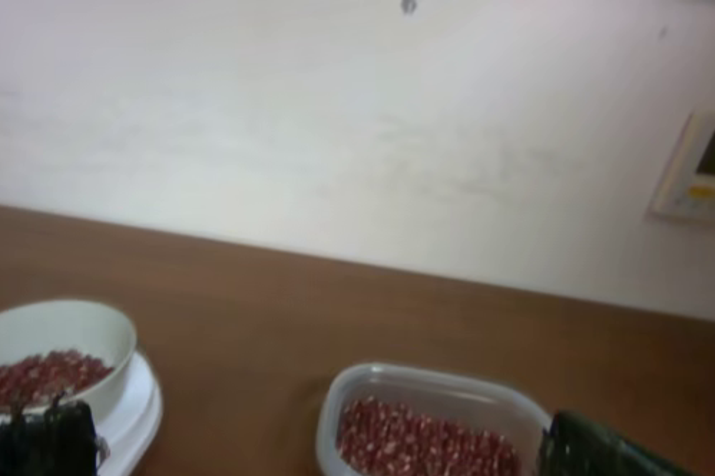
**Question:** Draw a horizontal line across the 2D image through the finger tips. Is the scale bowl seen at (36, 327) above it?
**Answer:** yes

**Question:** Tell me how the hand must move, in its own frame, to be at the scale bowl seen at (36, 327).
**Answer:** 22.7 cm to the left, 12.8 cm down, 23.2 cm forward

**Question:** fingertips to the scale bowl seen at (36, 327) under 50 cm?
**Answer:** yes

